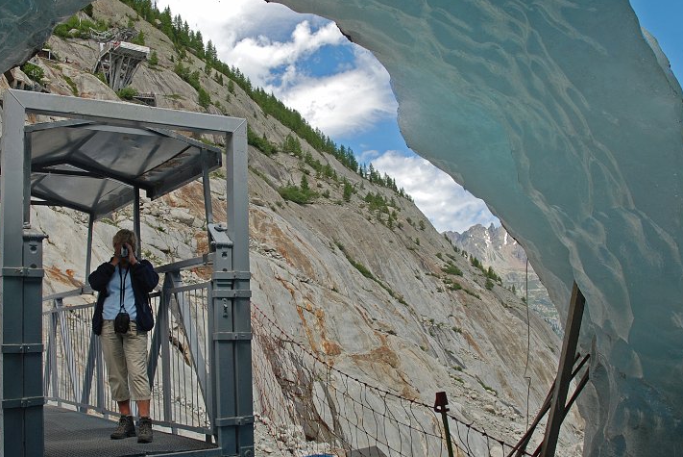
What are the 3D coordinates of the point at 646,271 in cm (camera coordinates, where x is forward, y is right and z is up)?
(520, 204, -29)

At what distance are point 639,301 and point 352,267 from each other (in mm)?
19245

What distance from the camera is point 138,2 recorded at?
3738 centimetres

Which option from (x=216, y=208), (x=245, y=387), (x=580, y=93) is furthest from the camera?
(x=216, y=208)

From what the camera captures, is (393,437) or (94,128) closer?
(94,128)

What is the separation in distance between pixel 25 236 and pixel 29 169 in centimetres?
55

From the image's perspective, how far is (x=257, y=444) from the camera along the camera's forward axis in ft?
37.5

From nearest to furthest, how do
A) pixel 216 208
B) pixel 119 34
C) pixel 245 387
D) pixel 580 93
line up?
pixel 580 93 → pixel 245 387 → pixel 216 208 → pixel 119 34

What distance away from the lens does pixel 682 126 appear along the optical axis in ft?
16.0

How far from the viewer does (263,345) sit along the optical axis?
9488 mm

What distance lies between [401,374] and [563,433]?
5196 mm

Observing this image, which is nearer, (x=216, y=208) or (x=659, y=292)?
(x=659, y=292)

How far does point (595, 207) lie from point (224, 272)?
271 centimetres

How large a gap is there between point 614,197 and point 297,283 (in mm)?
14987

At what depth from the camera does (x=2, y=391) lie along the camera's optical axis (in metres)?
4.86

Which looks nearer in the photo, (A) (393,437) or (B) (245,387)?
(B) (245,387)

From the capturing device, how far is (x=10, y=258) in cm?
502

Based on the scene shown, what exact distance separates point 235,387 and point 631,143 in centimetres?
328

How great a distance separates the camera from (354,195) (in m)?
34.0

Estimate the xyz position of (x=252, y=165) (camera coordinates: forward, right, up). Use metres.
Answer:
(27.91, -3.33, 2.36)

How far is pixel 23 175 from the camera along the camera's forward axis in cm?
526

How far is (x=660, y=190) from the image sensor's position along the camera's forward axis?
4980 mm

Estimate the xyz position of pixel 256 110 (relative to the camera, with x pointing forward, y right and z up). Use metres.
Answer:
(36.48, -4.16, 5.74)
